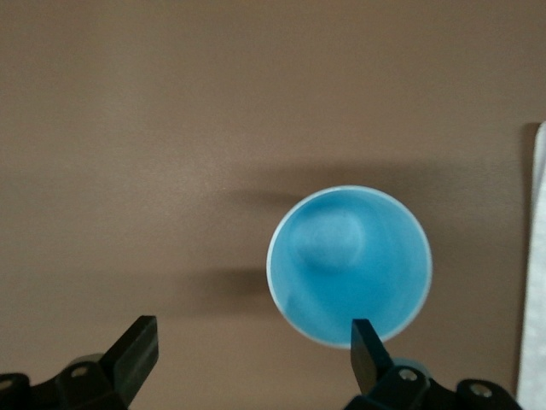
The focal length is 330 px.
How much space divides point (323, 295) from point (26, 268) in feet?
0.72

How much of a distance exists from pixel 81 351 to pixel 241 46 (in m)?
0.25

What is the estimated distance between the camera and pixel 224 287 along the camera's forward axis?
0.24 metres

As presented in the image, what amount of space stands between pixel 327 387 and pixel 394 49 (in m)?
0.25

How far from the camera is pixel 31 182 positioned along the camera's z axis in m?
0.24

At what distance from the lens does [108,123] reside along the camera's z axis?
0.24 m

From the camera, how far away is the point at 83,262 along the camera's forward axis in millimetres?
242

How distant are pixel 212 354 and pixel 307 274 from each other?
0.309 ft

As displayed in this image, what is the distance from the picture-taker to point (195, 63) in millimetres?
232

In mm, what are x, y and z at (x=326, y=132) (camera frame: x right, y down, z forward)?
(36, -53, 232)

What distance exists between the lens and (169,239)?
0.785 feet

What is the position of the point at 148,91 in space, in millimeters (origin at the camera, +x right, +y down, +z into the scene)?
(-91, -83, 234)

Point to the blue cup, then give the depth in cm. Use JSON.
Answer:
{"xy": [348, 264], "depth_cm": 23.3}

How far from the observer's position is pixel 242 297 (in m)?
0.24

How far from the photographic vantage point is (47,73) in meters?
0.23
